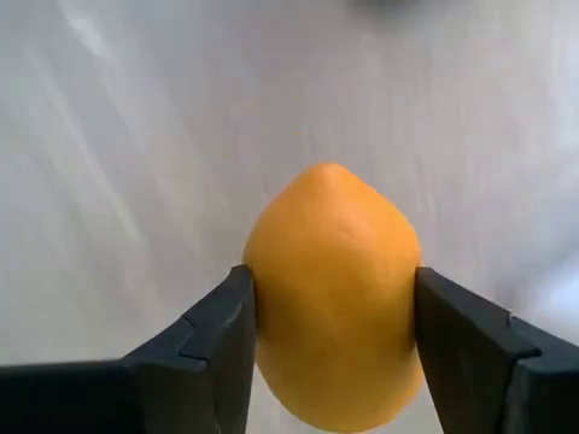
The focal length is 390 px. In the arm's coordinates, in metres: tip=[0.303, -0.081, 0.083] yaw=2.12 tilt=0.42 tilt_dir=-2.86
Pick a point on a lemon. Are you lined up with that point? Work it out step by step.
Lemon: at (333, 295)
Where the gripper would land: (344, 283)
Error right in the image ≈ -0.006 m
Error up in the image ≈ 0.000 m
Image right, in the arm's axes = (cos(yaw), sin(yaw)) = (cos(2.12), sin(2.12)) = (-0.522, 0.853)
Image up, in the arm's axes = (-sin(yaw), cos(yaw)) = (-0.853, -0.522)
Move = error right × image right + error up × image up = -0.006 × (-0.522, 0.853) + 0.000 × (-0.853, -0.522) = (0.003, -0.005) m
New position = tip + move = (0.303, -0.081) + (0.003, -0.005) = (0.306, -0.086) m
Length of the move = √(0.003² + (-0.005)²) = 0.006 m
Lined up (within 0.02 m)? 0.006 < 0.02, so yes
